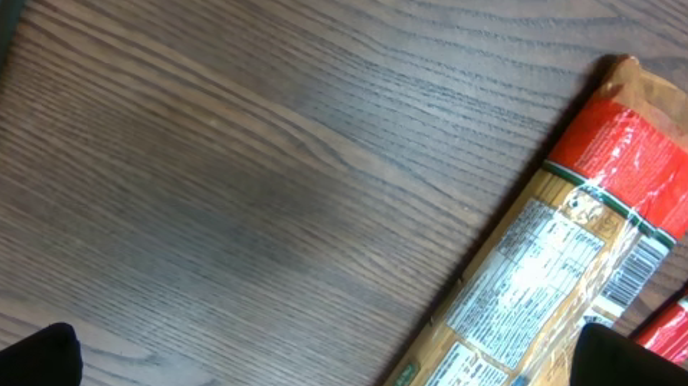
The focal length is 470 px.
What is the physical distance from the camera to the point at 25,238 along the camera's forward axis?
247 millimetres

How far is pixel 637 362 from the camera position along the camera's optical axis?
7.9 centimetres

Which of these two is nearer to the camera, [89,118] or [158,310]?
[89,118]

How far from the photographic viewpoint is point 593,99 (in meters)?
0.24

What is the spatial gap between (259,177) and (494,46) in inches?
5.63

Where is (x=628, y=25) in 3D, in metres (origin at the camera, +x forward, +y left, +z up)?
(0.252, -0.151, 0.089)

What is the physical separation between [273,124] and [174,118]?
0.172 feet

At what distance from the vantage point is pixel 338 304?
0.27 metres

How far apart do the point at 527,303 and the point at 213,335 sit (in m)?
0.17

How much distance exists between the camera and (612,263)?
0.24m

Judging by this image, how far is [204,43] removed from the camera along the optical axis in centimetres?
23.5

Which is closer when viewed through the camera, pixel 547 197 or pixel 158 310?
pixel 547 197

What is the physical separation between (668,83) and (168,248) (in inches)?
10.94

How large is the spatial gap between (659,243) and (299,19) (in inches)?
8.63

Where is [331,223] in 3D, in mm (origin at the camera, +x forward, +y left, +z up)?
(260, 8, -17)

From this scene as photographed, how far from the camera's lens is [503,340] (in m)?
0.25

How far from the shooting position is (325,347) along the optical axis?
276mm

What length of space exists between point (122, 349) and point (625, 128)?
0.969 feet

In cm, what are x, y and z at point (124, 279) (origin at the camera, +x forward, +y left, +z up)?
(25.7, 12.4, -4.9)

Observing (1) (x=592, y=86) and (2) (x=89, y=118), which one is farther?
(1) (x=592, y=86)

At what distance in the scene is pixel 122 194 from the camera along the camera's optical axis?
0.810 ft
